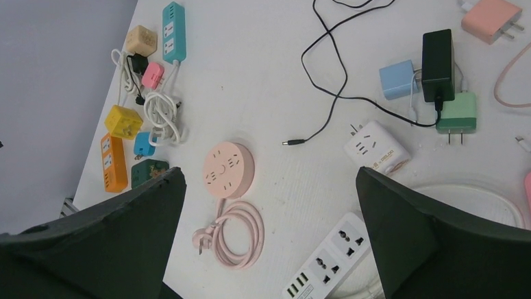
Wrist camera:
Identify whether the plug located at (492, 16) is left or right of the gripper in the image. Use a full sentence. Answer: From the hand's current position, the plug located at (492, 16) is to the right.
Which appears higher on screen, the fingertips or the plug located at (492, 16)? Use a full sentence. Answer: In the photo, the plug located at (492, 16) appears higher than the fingertips.
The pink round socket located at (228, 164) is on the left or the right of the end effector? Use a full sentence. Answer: Relative to the end effector, the pink round socket located at (228, 164) falls on the left.
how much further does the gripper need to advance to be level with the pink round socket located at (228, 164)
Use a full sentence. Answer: The forward offset of the pink round socket located at (228, 164) from the gripper's fingertips along the approach axis is 20.7 centimetres.
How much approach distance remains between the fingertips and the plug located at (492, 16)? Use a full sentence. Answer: The along-axis distance from the fingertips to the plug located at (492, 16) works out to 24.1 centimetres.
